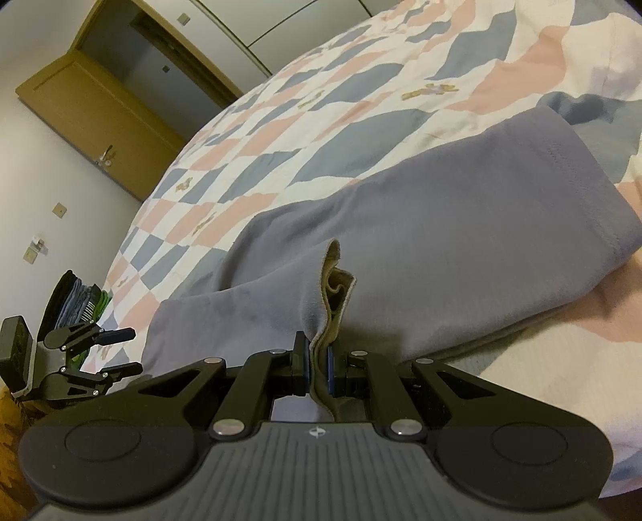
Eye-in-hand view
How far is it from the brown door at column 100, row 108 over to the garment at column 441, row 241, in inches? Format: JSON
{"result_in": 107.4}

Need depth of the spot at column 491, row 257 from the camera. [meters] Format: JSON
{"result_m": 0.155}

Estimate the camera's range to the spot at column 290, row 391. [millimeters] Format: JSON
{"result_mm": 92}

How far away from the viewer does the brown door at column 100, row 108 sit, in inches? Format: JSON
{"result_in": 66.3}

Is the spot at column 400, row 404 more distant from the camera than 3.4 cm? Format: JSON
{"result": true}

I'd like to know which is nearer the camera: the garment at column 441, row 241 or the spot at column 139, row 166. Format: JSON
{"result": "garment at column 441, row 241"}

